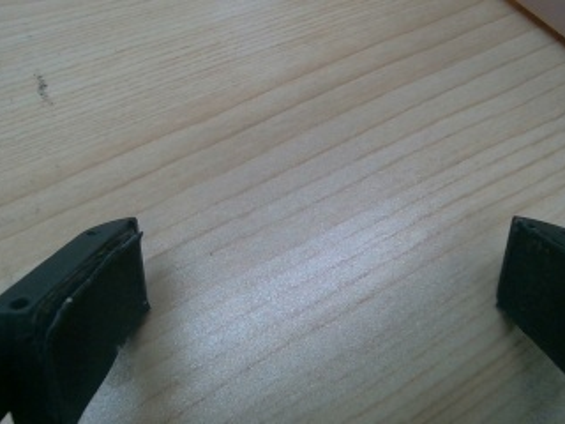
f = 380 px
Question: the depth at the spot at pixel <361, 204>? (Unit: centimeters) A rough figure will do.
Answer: 12 centimeters.

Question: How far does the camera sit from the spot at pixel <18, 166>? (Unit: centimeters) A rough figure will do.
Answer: 12 centimeters.

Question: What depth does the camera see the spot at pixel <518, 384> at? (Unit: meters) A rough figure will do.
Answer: 0.10 meters.

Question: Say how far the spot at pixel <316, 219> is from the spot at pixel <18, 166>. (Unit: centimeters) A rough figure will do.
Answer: 10 centimeters.

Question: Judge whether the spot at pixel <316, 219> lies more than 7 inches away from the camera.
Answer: No.

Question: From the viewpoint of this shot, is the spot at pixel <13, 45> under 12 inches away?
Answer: Yes.

